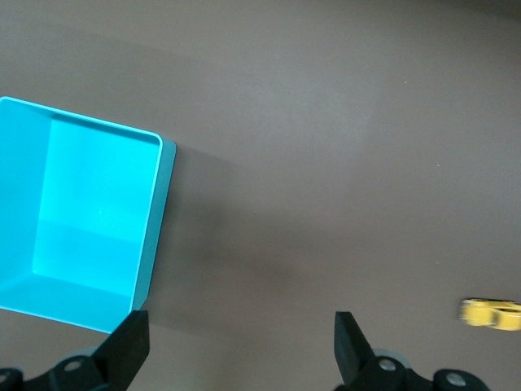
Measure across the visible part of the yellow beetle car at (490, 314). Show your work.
Real size ≈ 5.2 cm
Endpoints: (489, 327), (492, 299)
Size in pixels = √((492 − 489)² + (327 − 299)²) = 28 px
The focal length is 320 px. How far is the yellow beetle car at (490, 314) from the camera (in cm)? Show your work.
Distance = focal length × real size / size in pixels = 320 × 5.2 / 28 = 59.4 cm
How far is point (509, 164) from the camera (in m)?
0.54
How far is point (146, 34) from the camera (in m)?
0.52
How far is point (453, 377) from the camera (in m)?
0.10
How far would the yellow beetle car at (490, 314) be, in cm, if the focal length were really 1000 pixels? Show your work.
Distance = focal length × real size / size in pixels = 1000 × 5.2 / 28 = 185.7 cm
